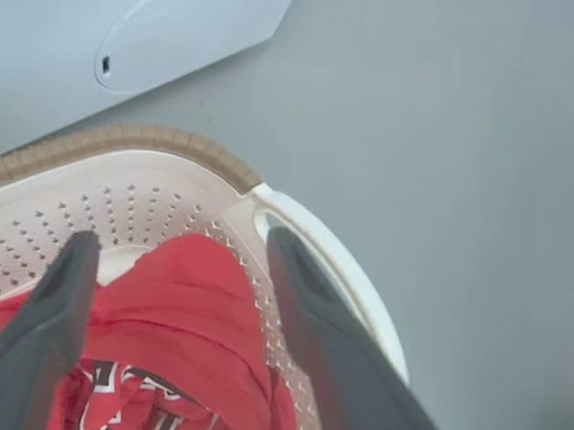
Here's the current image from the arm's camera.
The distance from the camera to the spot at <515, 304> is 42.1 cm.
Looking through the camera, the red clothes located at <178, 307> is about 21.3 cm away.
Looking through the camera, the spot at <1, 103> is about 22.6 cm away.
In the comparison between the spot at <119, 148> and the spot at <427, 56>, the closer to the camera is the spot at <119, 148>.
